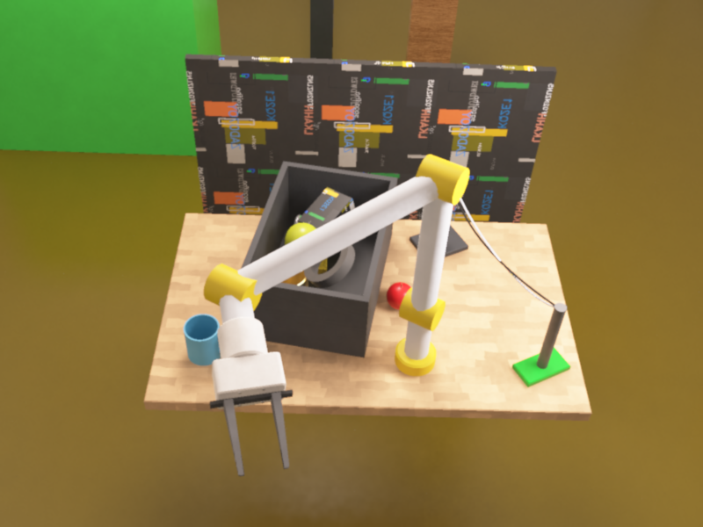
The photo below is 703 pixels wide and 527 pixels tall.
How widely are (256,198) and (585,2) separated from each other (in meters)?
2.874

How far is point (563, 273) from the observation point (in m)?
2.927

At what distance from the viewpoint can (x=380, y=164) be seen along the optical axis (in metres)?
2.172

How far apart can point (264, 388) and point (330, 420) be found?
4.337 feet

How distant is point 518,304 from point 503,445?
76.8cm

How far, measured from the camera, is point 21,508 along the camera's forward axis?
2.217m

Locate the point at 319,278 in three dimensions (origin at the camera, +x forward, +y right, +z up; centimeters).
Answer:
(162.8, -6.4, -3.1)

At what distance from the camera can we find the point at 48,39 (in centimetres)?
295.4

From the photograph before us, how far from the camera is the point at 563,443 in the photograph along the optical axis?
2427mm

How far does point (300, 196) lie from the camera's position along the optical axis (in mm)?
1892

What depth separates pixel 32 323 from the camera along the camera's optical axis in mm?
2675

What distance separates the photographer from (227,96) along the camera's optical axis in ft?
6.637

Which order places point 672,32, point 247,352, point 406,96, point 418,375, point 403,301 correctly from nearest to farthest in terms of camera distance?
point 247,352 < point 403,301 < point 418,375 < point 406,96 < point 672,32

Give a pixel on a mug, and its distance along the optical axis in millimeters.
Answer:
(201, 331), 1671 millimeters

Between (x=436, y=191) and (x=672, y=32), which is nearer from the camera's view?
(x=436, y=191)

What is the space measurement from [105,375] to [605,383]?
1.567 meters

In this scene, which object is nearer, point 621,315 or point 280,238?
point 280,238

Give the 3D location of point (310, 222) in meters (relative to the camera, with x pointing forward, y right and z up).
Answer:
(1.765, -0.088, 0.088)
